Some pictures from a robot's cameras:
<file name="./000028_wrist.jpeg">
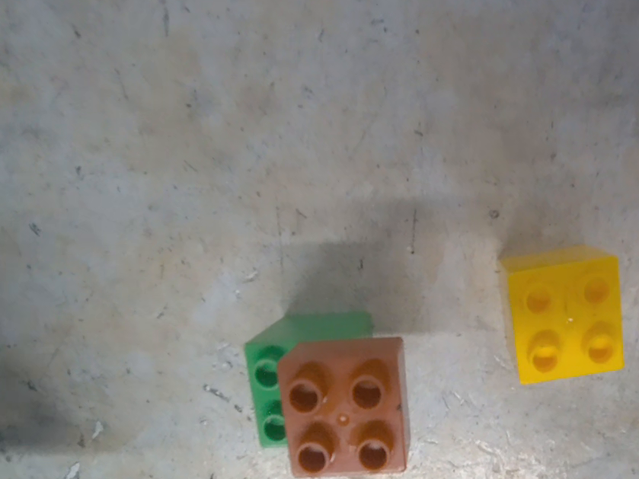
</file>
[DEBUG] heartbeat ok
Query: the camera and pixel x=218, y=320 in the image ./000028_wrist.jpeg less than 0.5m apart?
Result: Yes
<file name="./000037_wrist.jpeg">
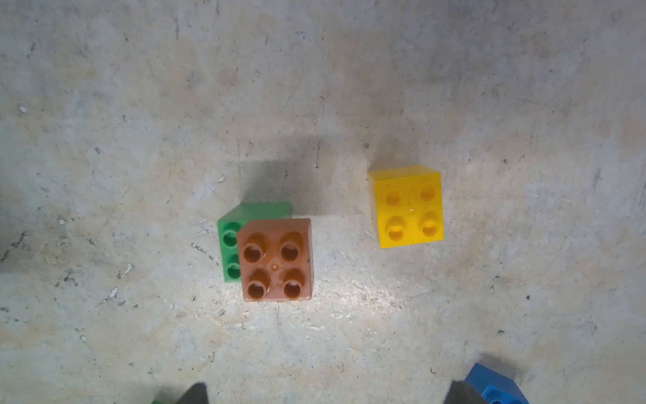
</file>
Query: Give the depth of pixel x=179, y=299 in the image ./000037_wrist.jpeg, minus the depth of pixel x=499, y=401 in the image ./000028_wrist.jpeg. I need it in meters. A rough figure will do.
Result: 0.03m
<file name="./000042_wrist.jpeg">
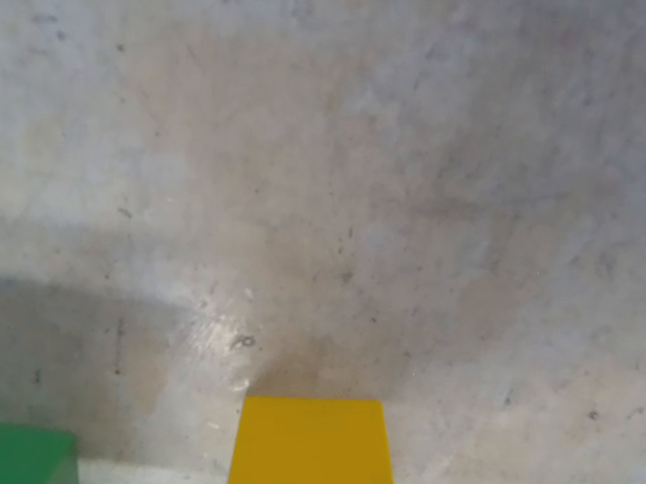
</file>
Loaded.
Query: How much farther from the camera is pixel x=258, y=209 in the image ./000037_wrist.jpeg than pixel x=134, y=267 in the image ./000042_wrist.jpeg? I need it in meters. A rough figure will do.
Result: 0.07m
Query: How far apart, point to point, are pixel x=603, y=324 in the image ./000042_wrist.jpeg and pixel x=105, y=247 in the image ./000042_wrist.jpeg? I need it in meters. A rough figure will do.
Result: About 0.10m
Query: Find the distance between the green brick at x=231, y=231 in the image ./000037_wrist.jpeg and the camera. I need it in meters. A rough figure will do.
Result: About 0.15m
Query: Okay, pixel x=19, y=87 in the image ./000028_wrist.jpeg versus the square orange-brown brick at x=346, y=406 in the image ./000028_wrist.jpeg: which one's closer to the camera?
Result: The square orange-brown brick at x=346, y=406 in the image ./000028_wrist.jpeg
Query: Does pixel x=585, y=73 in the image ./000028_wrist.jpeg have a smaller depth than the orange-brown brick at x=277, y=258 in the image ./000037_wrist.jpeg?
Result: No
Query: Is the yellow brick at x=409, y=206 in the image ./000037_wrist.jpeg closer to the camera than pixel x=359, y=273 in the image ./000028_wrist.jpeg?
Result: Yes
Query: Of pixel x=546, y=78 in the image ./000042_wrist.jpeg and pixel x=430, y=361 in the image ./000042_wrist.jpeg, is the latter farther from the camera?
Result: Yes
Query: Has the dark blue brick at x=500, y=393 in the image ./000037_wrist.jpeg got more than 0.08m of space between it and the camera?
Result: Yes
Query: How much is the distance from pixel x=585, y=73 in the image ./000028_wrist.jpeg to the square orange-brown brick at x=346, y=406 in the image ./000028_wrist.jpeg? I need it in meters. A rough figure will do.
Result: About 0.12m
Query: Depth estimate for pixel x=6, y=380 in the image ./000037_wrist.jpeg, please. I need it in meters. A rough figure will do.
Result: About 0.23m
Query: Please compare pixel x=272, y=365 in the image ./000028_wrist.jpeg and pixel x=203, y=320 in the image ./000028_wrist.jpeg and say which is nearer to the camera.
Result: Pixel x=272, y=365 in the image ./000028_wrist.jpeg
